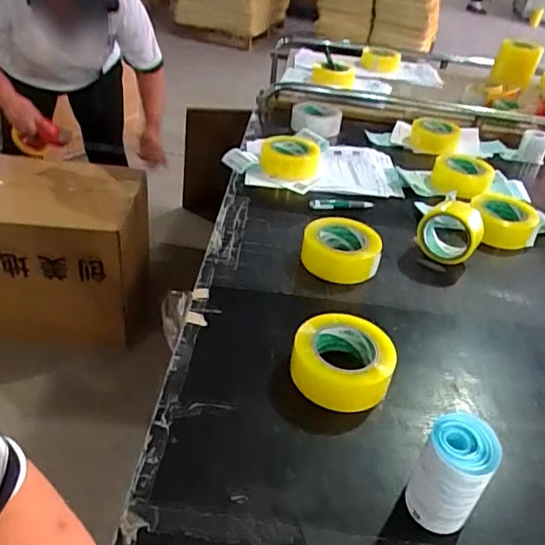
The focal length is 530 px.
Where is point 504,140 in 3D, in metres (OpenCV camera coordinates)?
(0.615, -0.348, 1.414)

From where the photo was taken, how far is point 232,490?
53.7 centimetres

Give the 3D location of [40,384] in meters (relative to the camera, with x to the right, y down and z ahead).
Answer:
(-0.785, 0.377, 1.803)

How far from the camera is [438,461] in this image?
48.4 cm

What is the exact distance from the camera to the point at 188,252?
2247mm

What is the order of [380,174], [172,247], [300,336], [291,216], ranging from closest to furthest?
[300,336] → [291,216] → [380,174] → [172,247]

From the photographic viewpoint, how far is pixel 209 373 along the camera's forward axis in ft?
2.181

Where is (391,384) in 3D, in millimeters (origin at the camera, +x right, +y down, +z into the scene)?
(147, 138, 662)

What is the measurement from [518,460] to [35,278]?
1.447 meters

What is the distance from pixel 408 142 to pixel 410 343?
0.721 m

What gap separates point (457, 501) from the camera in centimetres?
48.9

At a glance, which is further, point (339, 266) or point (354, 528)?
point (339, 266)

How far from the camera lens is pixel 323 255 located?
83.8 centimetres

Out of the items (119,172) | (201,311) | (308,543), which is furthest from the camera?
(119,172)

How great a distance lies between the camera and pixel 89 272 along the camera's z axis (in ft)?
5.251

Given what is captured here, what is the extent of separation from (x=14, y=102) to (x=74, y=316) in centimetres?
75.7

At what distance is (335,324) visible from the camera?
687 millimetres

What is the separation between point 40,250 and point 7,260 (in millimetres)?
118

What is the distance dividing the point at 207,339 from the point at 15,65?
5.565 ft

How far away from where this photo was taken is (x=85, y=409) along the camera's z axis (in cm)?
179.3

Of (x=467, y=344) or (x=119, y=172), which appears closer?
(x=467, y=344)

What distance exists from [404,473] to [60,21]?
161.2 centimetres

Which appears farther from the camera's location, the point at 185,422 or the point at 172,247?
the point at 172,247
